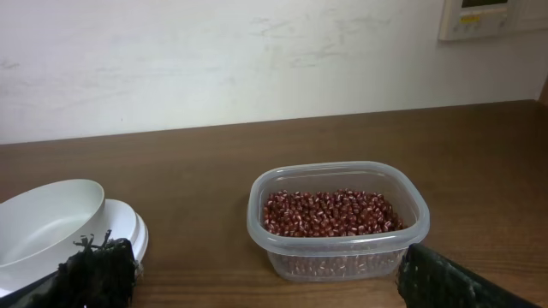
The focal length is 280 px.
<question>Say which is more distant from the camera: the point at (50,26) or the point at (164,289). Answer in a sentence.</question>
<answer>That would be the point at (50,26).</answer>
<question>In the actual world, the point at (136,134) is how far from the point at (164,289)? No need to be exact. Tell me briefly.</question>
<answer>44 cm</answer>
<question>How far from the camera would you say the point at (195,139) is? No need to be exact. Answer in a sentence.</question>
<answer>The depth is 58 cm.</answer>
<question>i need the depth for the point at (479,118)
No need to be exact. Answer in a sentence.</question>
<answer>I'd say 54 cm.</answer>
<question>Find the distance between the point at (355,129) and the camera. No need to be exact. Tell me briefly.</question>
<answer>Roughly 55 cm.</answer>
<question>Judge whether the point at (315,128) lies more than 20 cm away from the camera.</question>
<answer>Yes.</answer>
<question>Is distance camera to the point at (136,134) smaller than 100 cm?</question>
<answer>Yes.</answer>
